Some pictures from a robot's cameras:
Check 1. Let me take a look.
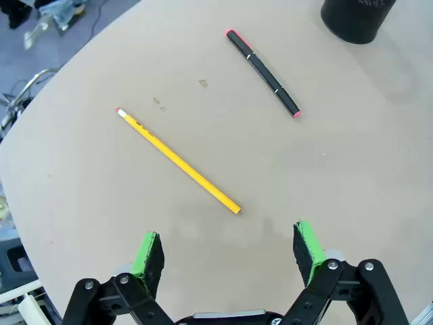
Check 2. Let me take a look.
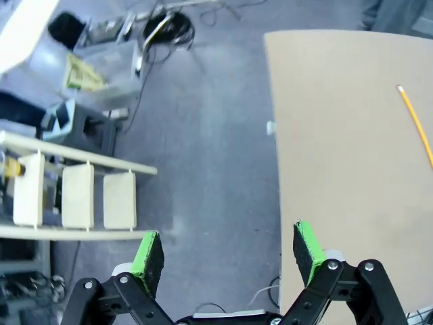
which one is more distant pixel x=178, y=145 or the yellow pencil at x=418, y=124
pixel x=178, y=145

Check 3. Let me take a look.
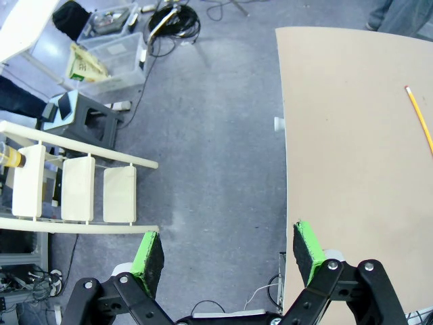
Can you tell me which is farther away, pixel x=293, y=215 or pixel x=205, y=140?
pixel x=205, y=140

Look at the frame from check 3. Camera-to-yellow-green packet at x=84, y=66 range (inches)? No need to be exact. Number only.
58

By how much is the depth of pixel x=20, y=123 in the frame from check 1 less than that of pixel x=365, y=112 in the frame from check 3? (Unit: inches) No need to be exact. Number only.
3

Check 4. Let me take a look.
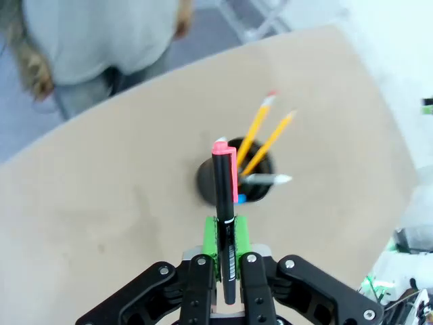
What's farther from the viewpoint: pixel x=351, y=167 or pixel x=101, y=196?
pixel x=351, y=167

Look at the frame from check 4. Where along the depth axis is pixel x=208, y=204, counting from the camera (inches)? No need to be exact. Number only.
15

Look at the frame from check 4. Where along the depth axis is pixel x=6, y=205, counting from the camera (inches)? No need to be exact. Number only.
11

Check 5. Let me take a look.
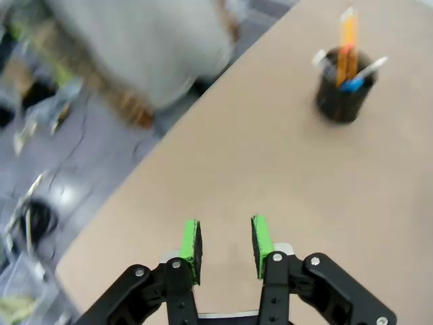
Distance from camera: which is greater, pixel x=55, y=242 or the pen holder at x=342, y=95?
pixel x=55, y=242

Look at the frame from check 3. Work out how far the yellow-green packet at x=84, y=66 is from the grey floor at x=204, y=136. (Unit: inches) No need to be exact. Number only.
40

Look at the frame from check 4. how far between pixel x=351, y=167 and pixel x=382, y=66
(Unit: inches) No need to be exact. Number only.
52

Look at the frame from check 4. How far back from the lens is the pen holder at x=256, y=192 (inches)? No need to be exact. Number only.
12

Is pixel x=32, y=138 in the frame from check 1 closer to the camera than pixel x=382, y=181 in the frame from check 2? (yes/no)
Yes

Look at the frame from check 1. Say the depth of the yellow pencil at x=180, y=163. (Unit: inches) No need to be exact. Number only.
10

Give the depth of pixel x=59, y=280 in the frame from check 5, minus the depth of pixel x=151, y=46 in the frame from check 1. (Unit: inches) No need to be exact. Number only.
3

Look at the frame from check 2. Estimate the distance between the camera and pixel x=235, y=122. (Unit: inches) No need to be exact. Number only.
54

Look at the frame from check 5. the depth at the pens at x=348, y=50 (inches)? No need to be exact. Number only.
11

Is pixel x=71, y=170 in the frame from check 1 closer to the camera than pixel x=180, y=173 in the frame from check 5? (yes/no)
Yes

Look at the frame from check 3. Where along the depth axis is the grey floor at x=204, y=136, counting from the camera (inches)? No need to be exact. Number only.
55

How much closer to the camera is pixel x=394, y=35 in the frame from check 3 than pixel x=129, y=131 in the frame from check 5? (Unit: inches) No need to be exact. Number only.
44

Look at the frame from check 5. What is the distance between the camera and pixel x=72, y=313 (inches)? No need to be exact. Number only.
47

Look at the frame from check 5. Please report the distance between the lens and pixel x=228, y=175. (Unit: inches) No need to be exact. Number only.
14

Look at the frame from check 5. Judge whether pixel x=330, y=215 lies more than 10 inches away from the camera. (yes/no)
Yes

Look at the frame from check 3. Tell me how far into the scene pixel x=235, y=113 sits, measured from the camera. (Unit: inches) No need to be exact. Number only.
54

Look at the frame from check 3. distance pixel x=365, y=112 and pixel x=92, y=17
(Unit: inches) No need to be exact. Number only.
92

